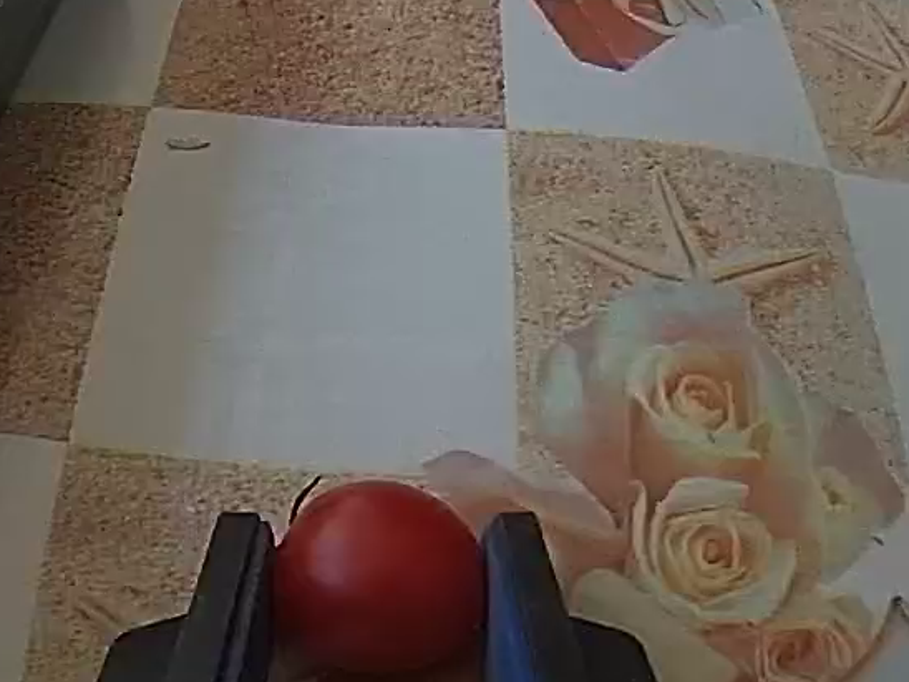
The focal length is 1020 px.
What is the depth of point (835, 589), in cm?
12.9
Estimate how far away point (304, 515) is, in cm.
11.7
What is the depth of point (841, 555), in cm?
13.2
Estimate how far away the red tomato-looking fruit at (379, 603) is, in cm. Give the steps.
Real span ≈ 2.2 cm
Edge pixels: (379, 480), (379, 672)
Span in pixels = 672 − 480 = 192 px
Distance = focal length × real span ÷ span in pixels = 1020 × 2.2 ÷ 192 = 11.7 cm
